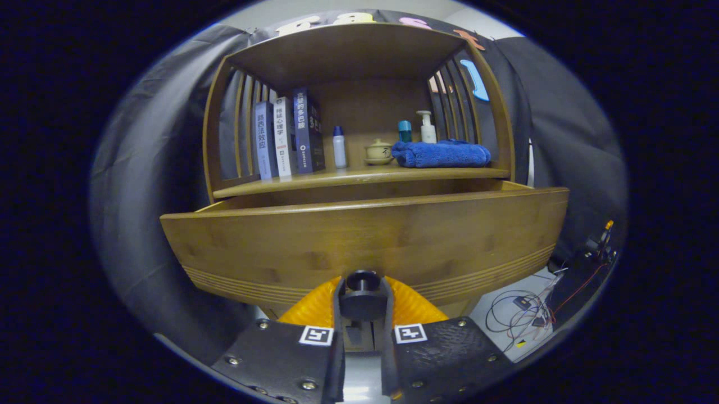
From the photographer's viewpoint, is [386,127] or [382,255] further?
[386,127]

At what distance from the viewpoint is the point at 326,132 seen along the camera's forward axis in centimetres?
62.2

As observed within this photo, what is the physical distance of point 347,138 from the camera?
63.3cm

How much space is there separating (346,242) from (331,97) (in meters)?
0.69

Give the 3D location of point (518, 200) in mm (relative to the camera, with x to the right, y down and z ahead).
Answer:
(165, -12, 144)

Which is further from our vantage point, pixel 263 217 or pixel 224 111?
pixel 224 111

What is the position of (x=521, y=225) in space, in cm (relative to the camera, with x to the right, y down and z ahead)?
(18.2, 2.1, 15.3)

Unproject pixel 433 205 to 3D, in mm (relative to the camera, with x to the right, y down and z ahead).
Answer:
(57, -4, 144)

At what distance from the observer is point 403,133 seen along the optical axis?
52.7cm

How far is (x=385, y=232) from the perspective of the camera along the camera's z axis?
0.15 m

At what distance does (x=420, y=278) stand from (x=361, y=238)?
0.261ft

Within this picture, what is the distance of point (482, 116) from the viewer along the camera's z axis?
0.64 meters

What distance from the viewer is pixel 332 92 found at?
0.57 m

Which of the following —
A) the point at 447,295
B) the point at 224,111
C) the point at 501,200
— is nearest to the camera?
the point at 501,200

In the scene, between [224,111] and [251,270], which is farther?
[224,111]

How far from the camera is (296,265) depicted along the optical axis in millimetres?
159

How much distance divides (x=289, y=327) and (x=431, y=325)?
0.07m

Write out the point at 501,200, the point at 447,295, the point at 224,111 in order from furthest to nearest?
the point at 224,111, the point at 447,295, the point at 501,200

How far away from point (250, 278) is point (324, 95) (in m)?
0.73

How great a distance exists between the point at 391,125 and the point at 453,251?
2.008 ft

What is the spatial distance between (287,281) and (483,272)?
8.56 inches

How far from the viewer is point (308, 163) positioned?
1.450 feet

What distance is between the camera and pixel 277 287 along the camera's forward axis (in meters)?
0.17
